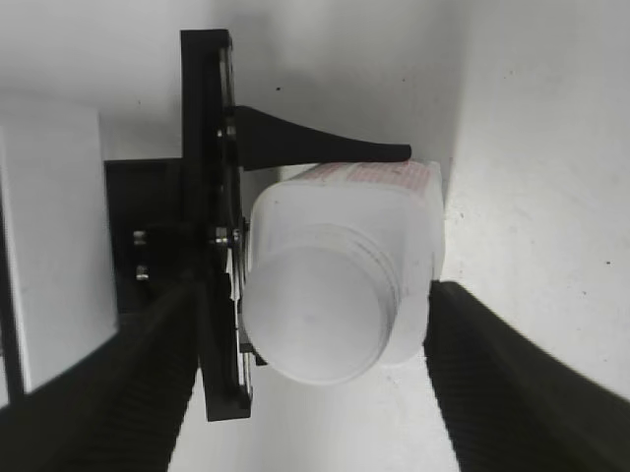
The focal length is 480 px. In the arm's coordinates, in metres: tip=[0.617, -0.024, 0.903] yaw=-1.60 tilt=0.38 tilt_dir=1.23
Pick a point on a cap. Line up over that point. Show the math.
Cap: pixel (316, 315)
Going straight down, the gripper lands at: (312, 318)
Offset right in the image: about 0.004 m
Offset up in the image: about 0.006 m
Image right, in the arm's axes = (cos(yaw), sin(yaw)) = (cos(-1.60), sin(-1.60)) = (-0.029, -1.000)
Image up, in the arm's axes = (-sin(yaw), cos(yaw)) = (1.000, -0.029)
Move = offset right * image right + offset up * image up = 0.004 * (-0.029, -1.000) + 0.006 * (1.000, -0.029) = (0.006, -0.004) m
Goal = tip + move = (0.617, -0.024) + (0.006, -0.004) = (0.623, -0.028) m
Distance to move = sqrt(0.006^2 + (-0.004)^2) = 0.007 m
Lined up to begin with (within 0.02 m)? 0.007 < 0.02, so yes
